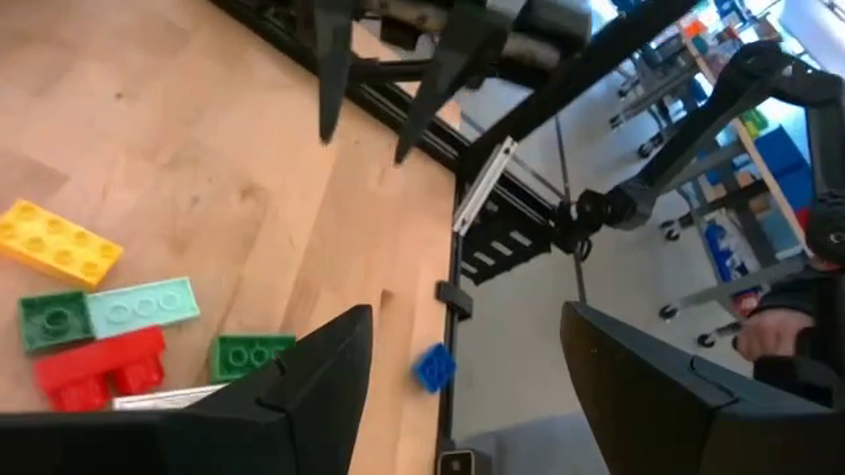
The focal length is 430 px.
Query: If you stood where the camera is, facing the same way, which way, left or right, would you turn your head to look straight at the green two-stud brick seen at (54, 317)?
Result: left
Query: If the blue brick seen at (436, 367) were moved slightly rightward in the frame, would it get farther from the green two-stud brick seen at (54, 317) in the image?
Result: yes
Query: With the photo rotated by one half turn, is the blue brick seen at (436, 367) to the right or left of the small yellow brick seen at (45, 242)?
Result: left
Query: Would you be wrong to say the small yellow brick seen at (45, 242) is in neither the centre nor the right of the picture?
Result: no
